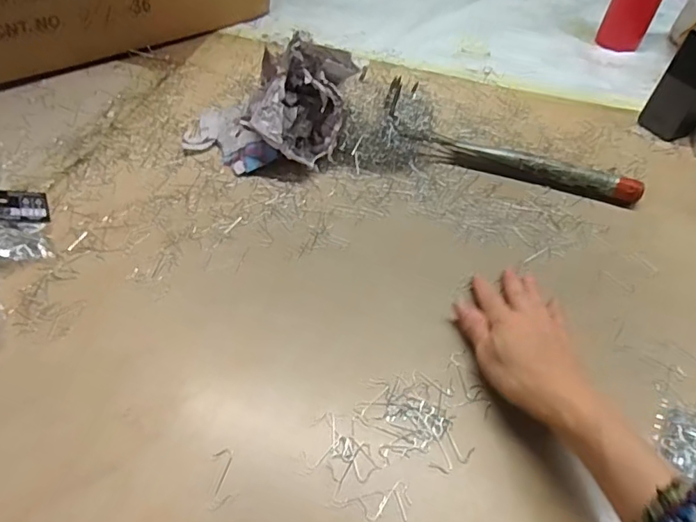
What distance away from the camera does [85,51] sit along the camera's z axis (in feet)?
2.22

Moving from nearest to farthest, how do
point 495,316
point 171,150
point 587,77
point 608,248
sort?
1. point 495,316
2. point 608,248
3. point 171,150
4. point 587,77

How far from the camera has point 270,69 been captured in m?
0.57

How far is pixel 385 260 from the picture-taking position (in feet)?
1.61

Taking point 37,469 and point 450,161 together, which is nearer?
point 37,469

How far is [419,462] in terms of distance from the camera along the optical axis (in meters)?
0.36

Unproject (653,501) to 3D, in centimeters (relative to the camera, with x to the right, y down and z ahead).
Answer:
(16.3, 12.9, 27.6)

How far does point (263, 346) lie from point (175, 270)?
4.69 inches

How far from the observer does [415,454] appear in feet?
1.20

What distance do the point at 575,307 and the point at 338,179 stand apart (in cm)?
27.6

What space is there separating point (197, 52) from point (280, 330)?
52.2cm

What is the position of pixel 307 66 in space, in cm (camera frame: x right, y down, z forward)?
(-4.5, -20.9, 53.1)

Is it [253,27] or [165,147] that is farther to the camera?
[253,27]

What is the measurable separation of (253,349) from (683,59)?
2.017 feet

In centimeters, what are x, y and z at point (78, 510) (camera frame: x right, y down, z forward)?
(-18.0, 16.6, 32.0)

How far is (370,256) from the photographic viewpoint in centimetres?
49.1

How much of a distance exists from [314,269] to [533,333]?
20.1 cm

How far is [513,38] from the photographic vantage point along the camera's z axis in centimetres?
83.9

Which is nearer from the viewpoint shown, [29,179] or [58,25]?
[29,179]

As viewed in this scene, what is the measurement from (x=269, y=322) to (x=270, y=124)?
223 millimetres

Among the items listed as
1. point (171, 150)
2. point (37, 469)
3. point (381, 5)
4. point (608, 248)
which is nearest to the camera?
point (37, 469)

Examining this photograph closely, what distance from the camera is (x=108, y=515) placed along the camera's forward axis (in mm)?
320

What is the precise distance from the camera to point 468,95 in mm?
711
